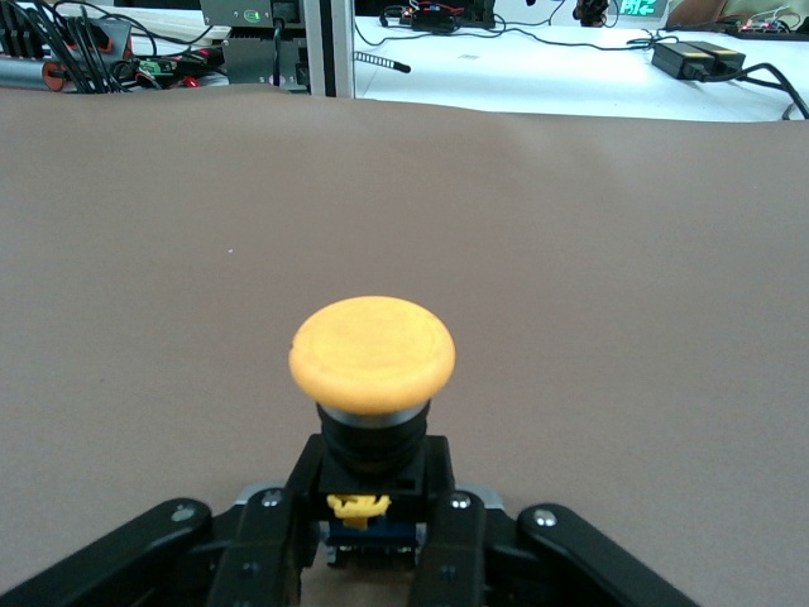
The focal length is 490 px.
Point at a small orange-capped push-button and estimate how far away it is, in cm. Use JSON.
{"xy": [372, 354], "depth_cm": 10.4}
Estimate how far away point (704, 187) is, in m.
0.370
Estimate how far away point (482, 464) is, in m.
0.175
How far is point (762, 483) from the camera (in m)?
0.172
